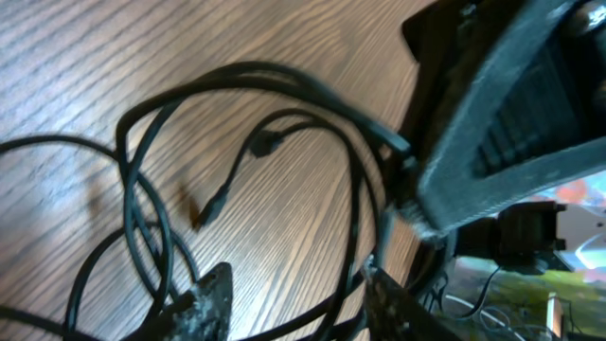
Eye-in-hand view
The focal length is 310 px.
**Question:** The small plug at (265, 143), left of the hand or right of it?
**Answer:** left

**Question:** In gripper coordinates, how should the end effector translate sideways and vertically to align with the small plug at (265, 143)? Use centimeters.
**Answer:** left by 3.4 and down by 2.8

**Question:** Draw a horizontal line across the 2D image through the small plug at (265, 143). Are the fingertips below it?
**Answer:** yes

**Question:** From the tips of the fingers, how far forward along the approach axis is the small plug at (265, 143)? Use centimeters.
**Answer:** 19.0

